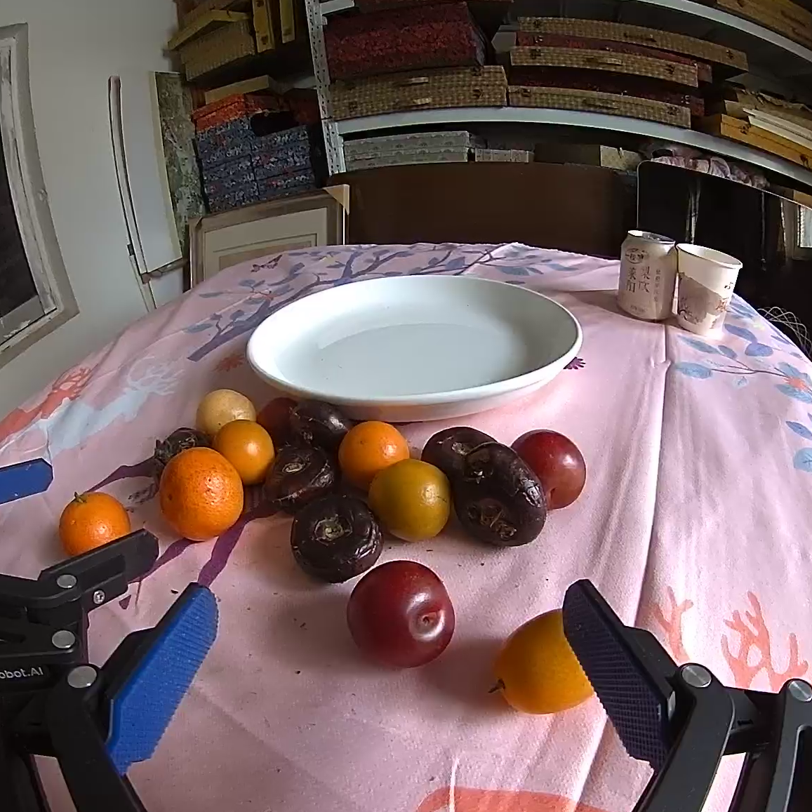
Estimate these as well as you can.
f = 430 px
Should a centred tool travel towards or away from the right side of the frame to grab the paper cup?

towards

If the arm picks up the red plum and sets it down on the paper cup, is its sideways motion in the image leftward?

no

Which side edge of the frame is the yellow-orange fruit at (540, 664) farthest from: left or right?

left

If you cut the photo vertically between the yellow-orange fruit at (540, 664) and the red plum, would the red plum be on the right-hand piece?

no

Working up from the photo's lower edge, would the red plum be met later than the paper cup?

no

